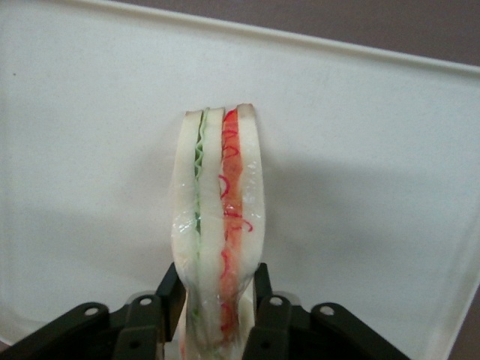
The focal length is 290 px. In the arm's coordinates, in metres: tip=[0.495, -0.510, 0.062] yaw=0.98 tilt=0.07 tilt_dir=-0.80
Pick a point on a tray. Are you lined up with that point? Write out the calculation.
Tray: at (369, 130)
Where the gripper would land: (220, 277)
Error right in the picture ≈ 0.101 m
Error up in the picture ≈ 0.077 m
Picture right, in the arm's axes = (cos(yaw), sin(yaw)) = (cos(0.98), sin(0.98)) = (0.557, 0.830)
Picture up, in the arm's axes = (-sin(yaw), cos(yaw)) = (-0.830, 0.557)
Move = error right · picture right + error up · picture up = 0.101 · (0.557, 0.830) + 0.077 · (-0.830, 0.557) = (-0.008, 0.127) m
New position = tip + move = (0.495, -0.510) + (-0.008, 0.127) = (0.487, -0.383) m
Length of the move = √((-0.008)² + 0.127²) = 0.127 m
Lined up (within 0.02 m)? 0.127 ≥ 0.02, so no
